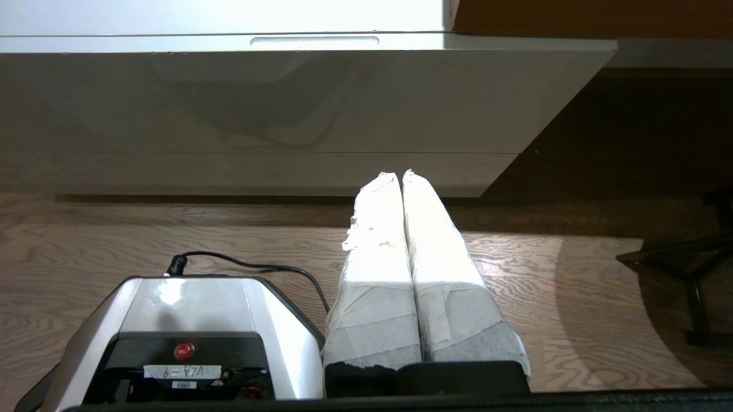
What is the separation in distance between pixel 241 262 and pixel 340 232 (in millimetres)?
249

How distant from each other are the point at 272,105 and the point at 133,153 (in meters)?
0.33

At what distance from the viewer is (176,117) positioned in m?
0.48

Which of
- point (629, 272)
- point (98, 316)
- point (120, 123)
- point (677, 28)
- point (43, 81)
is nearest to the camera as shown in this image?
point (677, 28)

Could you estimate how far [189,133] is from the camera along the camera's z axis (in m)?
0.53

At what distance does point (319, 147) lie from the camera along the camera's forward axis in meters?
0.57

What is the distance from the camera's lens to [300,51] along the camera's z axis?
339mm

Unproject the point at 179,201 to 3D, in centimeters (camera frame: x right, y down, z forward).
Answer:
(-47.8, -1.5, 93.5)

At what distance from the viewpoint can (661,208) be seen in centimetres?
88.7

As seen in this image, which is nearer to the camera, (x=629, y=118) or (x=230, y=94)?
(x=230, y=94)

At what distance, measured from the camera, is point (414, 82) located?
38.7cm

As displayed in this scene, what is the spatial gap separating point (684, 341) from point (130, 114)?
1.16 meters

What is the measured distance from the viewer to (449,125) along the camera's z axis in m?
0.48

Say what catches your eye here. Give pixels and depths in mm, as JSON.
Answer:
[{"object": "dark stand", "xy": [687, 268], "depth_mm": 850}]

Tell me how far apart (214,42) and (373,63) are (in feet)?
0.49

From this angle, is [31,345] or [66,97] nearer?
[66,97]

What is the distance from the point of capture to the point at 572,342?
32.31 inches

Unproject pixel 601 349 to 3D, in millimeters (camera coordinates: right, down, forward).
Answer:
(525, 319, 815)
